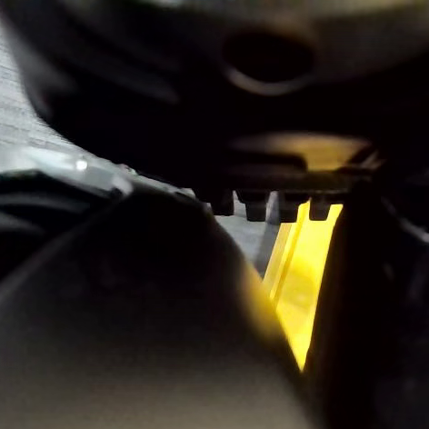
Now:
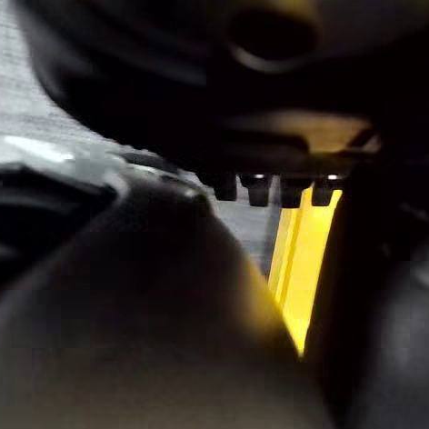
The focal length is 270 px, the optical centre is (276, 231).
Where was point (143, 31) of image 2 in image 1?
on the gripper
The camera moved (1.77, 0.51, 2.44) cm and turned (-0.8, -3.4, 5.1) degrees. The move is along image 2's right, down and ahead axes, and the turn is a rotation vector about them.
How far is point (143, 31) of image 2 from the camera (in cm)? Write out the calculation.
In image 1: it moves with the camera, so can't triangulate
Depth ≈ 4.1 cm
